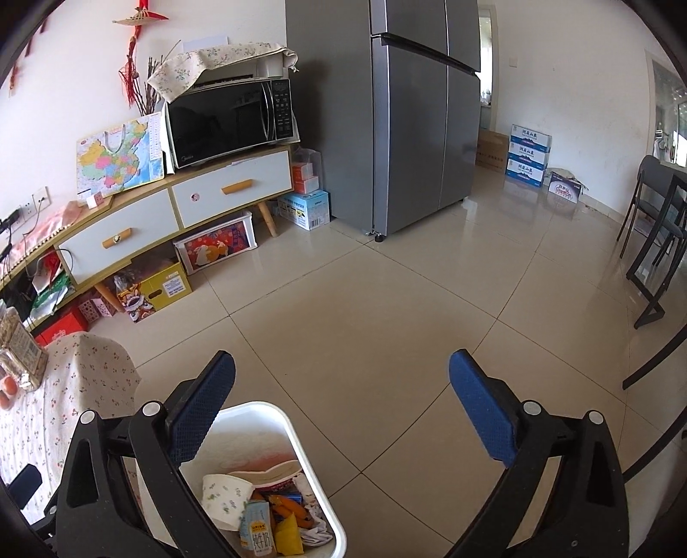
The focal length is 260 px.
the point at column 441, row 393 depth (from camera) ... 54 cm.
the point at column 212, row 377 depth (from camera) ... 8 cm.
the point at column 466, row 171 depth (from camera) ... 127 cm.
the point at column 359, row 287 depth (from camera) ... 85 cm.
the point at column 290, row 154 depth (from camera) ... 95 cm.
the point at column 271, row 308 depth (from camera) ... 79 cm.
